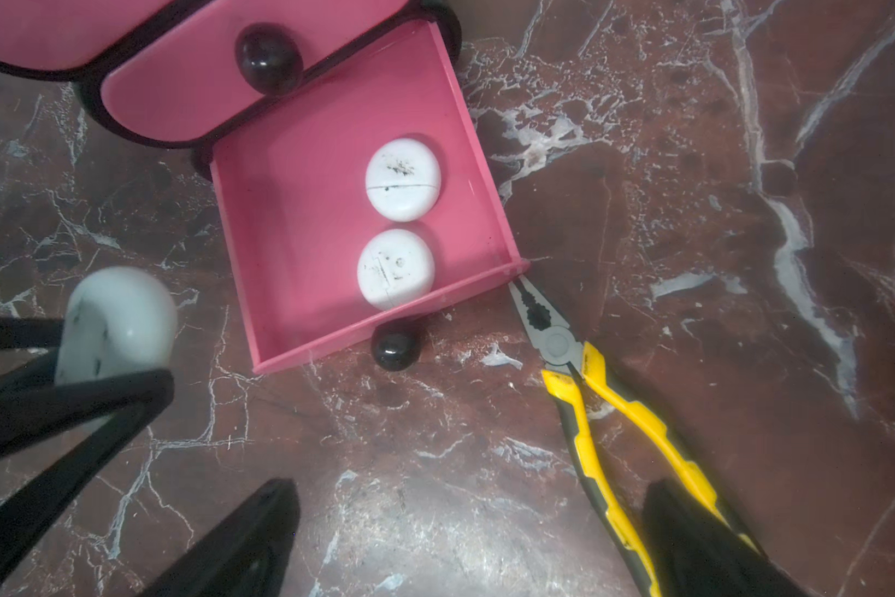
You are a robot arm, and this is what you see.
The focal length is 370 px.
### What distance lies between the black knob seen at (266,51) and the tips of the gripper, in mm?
Approximately 201 millimetres.

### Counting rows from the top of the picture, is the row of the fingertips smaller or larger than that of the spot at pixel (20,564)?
Smaller.

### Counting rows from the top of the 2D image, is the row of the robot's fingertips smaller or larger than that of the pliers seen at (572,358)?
Larger.

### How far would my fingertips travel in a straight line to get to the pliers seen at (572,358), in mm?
Approximately 127 millimetres.

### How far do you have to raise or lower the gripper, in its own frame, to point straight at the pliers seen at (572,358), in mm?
Down 39 millimetres.

